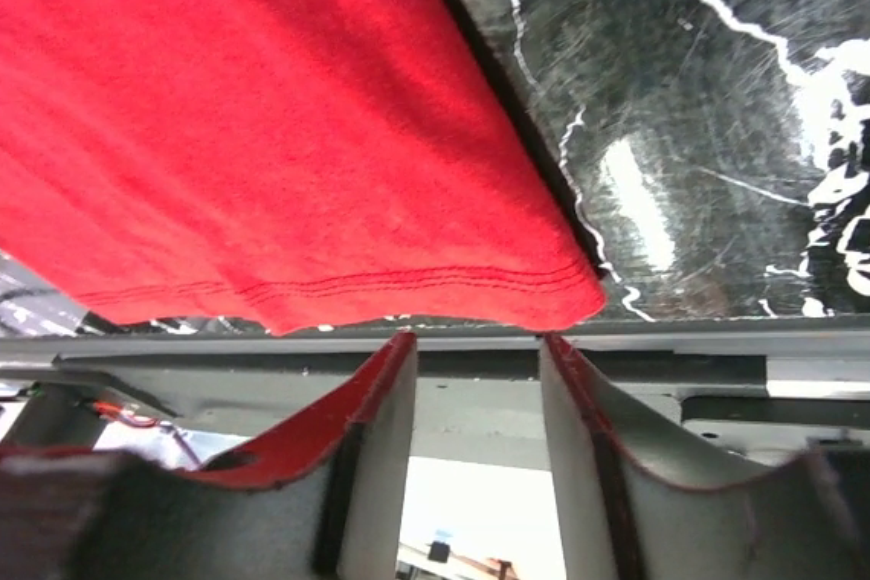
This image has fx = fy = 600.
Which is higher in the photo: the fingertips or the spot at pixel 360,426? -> The fingertips.
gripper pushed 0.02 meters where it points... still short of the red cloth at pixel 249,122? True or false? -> True.
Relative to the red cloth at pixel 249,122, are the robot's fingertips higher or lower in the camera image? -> Lower.
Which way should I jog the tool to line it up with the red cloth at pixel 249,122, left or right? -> Left.
